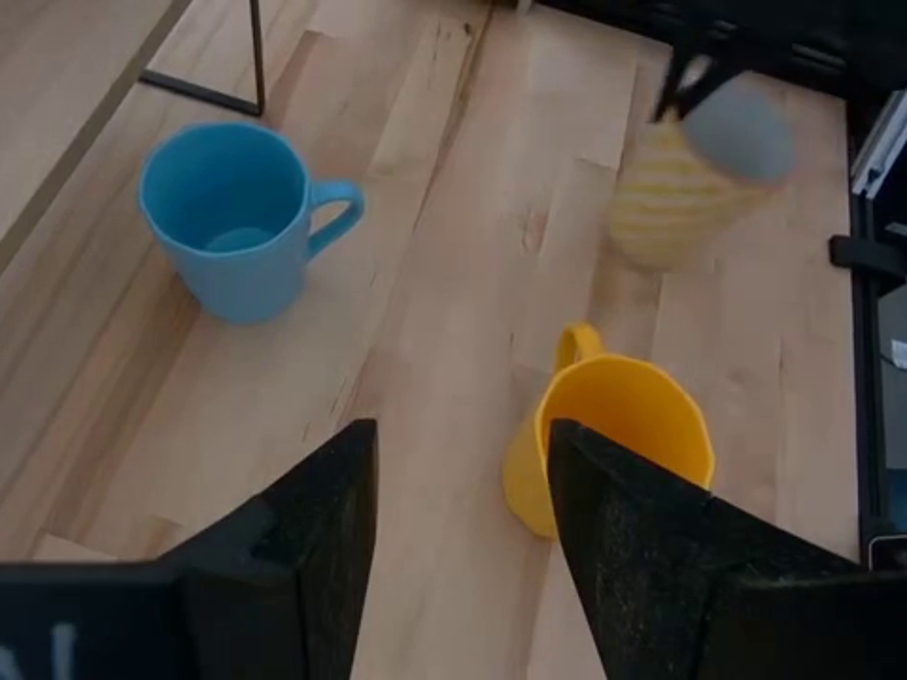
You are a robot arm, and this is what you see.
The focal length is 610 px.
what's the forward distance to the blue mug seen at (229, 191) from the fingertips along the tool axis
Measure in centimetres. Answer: 28.5 centimetres
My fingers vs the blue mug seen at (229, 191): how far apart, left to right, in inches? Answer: left 4.9 inches
